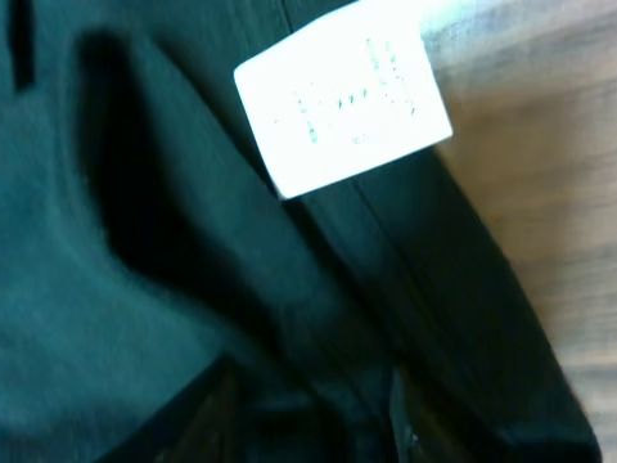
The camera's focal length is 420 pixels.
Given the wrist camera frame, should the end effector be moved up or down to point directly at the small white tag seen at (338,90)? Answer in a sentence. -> Going by the hand-eye camera, the hand must shift toward the small white tag seen at (338,90) up.
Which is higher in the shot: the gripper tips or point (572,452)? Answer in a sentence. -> The gripper tips are higher in the shot.
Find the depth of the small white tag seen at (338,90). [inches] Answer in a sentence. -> The small white tag seen at (338,90) lies at roughly 3 inches from the camera.
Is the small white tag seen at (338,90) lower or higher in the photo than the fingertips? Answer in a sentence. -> In the photo, the small white tag seen at (338,90) appears higher than the fingertips.
